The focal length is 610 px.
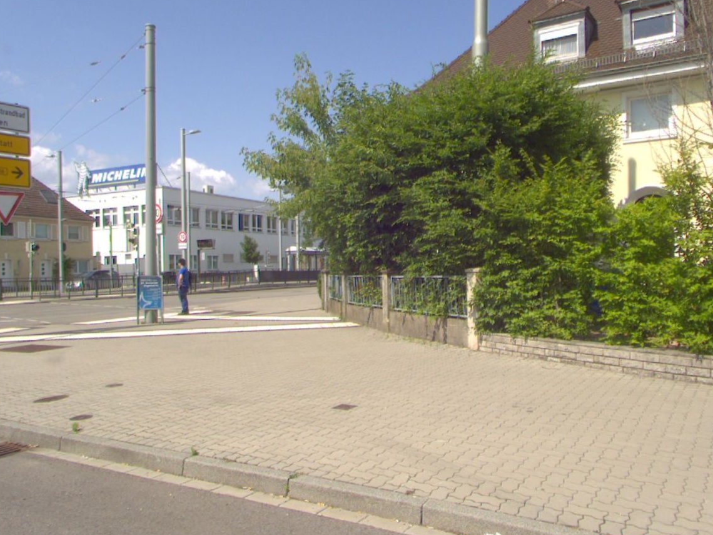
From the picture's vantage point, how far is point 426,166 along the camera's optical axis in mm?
10098

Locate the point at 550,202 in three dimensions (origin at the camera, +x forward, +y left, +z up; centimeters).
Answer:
(844, -268, 86)

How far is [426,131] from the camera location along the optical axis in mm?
10013

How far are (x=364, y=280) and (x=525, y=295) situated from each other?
20.0 feet

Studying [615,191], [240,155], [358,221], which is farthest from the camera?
[615,191]

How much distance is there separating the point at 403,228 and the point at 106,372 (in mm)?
6217

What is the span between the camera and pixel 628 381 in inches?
270

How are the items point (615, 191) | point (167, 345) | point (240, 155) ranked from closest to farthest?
1. point (167, 345)
2. point (240, 155)
3. point (615, 191)

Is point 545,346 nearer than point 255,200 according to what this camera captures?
Yes

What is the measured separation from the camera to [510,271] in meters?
9.08

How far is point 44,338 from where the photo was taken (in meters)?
13.3

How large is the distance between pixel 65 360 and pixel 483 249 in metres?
6.79

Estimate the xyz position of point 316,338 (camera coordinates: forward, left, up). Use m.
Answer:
(11.89, 0.77, -1.33)

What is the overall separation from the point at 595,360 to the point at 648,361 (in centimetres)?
71

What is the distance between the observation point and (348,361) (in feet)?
29.5

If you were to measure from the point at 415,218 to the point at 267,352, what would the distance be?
3.30 meters

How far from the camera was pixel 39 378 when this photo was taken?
8243 mm

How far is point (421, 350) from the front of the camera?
32.3ft

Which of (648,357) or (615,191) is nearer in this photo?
(648,357)

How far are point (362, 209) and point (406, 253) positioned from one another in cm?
146

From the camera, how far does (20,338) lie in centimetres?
1339

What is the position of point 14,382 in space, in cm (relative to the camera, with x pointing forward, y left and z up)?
(804, 444, -144)

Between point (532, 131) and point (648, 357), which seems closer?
point (648, 357)
